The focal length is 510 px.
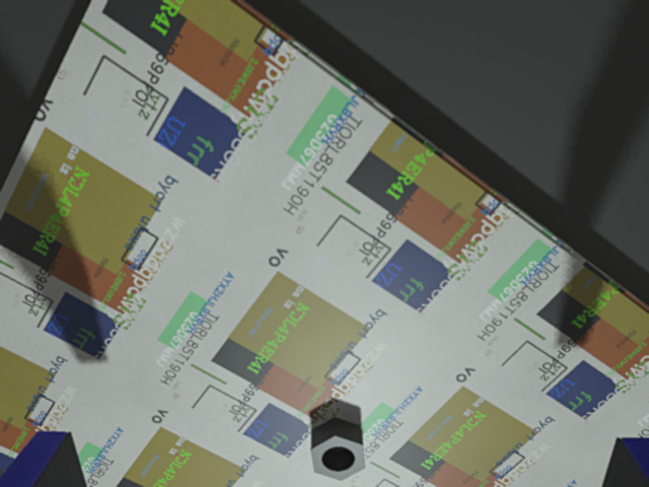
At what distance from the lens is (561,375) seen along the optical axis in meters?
0.122

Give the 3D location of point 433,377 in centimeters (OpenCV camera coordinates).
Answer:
(2.6, 3.3, 12.2)

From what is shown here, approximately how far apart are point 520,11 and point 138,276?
96 millimetres

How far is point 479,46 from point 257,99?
0.046 metres

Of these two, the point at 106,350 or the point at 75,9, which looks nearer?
the point at 75,9

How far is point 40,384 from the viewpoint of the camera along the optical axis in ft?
0.403

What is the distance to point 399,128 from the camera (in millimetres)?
99

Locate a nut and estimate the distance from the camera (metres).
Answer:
[338,459], 0.129 metres

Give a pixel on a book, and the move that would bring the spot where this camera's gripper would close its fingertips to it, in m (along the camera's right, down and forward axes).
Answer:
[287, 279], offset (-0.011, -0.038, 0.011)

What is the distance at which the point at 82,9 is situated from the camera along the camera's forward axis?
0.099 m

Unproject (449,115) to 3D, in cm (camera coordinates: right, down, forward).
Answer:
(2.6, -2.7, 10.7)

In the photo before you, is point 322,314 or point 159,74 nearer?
point 159,74

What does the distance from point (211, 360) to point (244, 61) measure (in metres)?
0.068

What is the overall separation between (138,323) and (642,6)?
124mm

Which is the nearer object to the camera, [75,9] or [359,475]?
[75,9]

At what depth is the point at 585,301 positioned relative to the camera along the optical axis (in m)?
0.114

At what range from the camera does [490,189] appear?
105mm

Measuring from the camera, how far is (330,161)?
0.101 m

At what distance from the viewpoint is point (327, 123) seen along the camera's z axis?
0.098m
